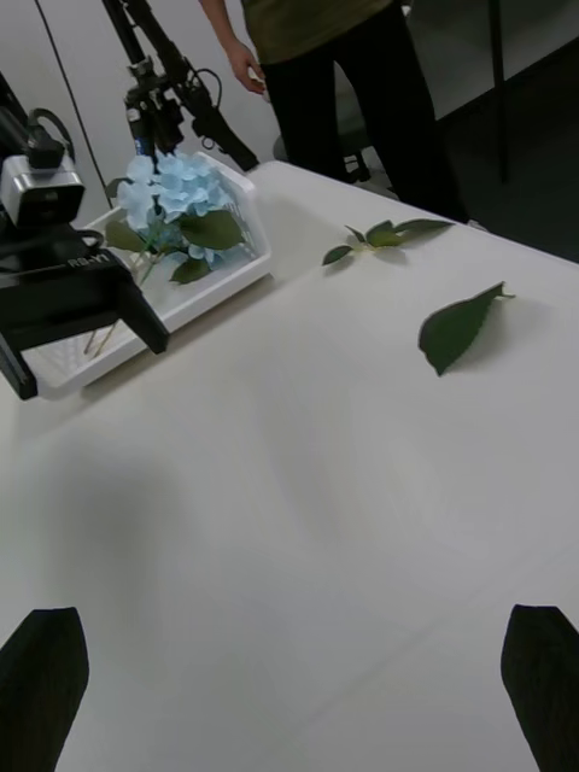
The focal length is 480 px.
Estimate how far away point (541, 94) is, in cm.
232.9
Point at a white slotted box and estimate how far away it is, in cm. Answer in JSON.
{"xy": [60, 368], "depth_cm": 64.9}
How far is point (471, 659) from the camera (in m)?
0.27
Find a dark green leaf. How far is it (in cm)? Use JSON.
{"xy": [222, 229], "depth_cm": 63.9}
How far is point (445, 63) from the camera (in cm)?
235.2
